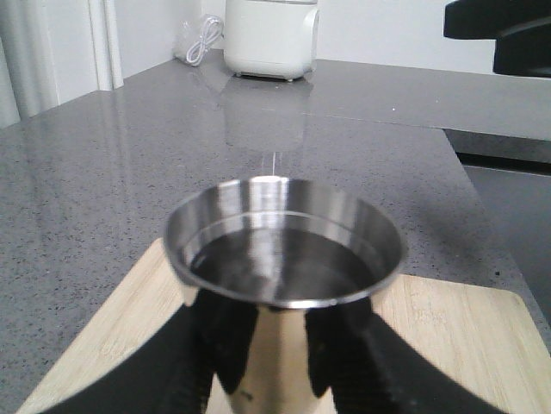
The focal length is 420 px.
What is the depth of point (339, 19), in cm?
120.6
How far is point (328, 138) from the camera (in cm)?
64.5
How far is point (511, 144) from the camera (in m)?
0.728
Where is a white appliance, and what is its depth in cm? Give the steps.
Pixel: (270, 34)
Edge pixels: (225, 40), (316, 40)
Apparent size = 316 - 225 = 91 px
Physical size: about 20.5 cm
Depth = focal length * physical size / apparent size = 420 * 20.5 / 91 = 94.6 cm
